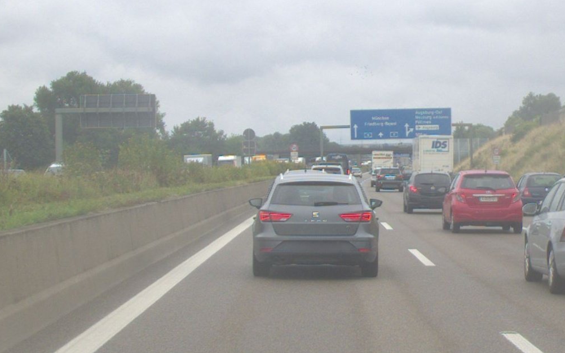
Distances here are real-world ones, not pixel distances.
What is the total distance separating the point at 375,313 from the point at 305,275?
664 centimetres

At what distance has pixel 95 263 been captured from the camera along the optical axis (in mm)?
21254

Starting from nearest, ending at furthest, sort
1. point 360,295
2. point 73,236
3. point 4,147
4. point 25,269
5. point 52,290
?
point 25,269 < point 52,290 < point 73,236 < point 360,295 < point 4,147

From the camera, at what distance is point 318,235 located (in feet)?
80.5

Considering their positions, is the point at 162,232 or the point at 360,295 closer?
the point at 360,295

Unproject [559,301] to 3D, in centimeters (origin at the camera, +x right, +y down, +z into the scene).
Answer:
(313, 141, 2182)

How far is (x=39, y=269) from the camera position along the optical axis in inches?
682

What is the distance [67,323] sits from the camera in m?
18.2

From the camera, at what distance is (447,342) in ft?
55.3

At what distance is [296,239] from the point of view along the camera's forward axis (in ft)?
80.8

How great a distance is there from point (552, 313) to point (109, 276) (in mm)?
5125

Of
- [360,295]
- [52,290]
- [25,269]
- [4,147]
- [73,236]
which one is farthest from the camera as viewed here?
[4,147]

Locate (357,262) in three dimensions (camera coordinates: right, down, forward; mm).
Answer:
(961, 1086, 24606)

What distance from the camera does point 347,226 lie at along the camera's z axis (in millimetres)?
24515

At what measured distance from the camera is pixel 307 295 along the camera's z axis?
22731 mm

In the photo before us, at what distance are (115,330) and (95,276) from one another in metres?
3.39

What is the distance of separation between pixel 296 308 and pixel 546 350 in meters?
4.89

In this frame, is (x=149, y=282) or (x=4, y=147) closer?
(x=149, y=282)

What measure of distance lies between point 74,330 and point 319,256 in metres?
7.05

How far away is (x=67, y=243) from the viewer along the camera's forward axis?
1936 cm

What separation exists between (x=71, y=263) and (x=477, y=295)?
559cm

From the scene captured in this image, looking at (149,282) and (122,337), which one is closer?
(122,337)

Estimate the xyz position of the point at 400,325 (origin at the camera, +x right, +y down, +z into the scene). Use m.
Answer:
(1.14, 1.42, 18.57)
